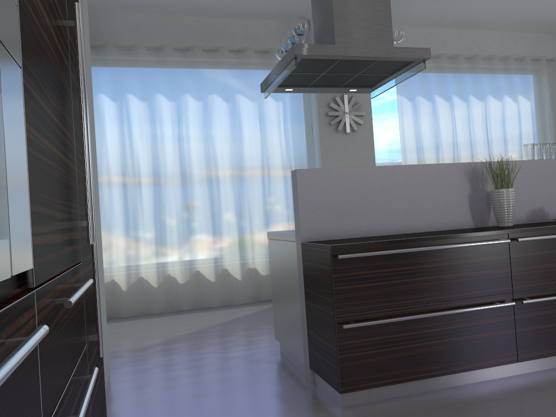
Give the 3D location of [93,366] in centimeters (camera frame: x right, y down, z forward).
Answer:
(-74, 63, 192)

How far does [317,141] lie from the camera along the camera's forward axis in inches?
241

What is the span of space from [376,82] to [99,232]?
240cm

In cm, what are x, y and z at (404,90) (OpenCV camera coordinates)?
(170, -159, 650)

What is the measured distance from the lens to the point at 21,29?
1.03 meters

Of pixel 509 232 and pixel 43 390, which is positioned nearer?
pixel 43 390

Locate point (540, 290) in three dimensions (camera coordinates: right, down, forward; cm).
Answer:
(153, 48, 282)

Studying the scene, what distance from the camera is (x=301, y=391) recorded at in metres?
2.78

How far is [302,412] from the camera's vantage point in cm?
248

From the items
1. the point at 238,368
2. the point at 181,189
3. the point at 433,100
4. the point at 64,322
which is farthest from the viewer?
the point at 433,100

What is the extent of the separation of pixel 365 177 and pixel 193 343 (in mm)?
2098

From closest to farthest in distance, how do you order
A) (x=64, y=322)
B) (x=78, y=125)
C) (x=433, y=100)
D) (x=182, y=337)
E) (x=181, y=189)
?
(x=64, y=322) < (x=78, y=125) < (x=182, y=337) < (x=181, y=189) < (x=433, y=100)

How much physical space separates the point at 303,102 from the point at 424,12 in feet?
6.43

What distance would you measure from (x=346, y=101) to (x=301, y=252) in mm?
3651

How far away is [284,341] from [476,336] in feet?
4.33

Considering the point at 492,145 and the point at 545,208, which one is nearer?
the point at 545,208

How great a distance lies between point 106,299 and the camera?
540 centimetres

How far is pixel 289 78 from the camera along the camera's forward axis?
3.58 m

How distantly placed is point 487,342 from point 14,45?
105 inches

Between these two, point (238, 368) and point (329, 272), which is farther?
point (238, 368)

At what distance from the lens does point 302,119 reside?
6049 mm

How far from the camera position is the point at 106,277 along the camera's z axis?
541 centimetres

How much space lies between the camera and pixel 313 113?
6.21 m
